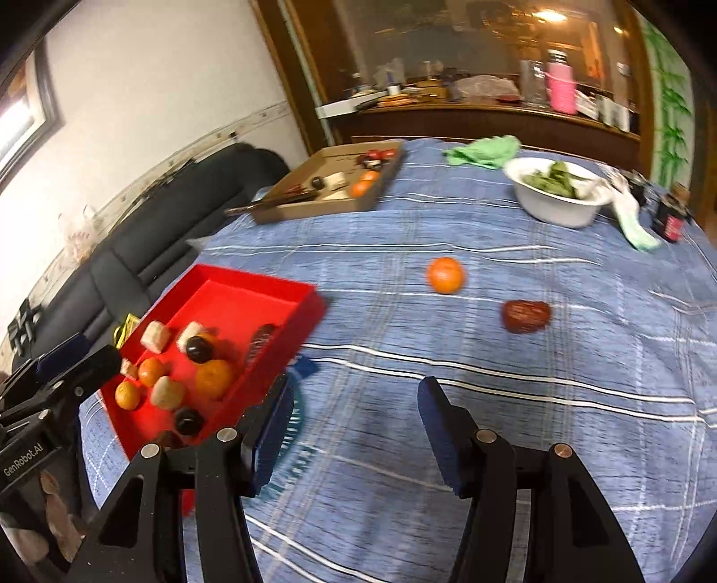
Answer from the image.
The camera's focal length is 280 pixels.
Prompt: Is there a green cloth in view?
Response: yes

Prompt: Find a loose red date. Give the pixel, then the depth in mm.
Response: <525, 315>, 177 mm

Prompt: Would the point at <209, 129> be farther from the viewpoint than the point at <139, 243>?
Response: yes

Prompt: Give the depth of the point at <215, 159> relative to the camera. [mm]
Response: 1042 mm

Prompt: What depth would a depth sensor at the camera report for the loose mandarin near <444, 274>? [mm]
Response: 224 mm

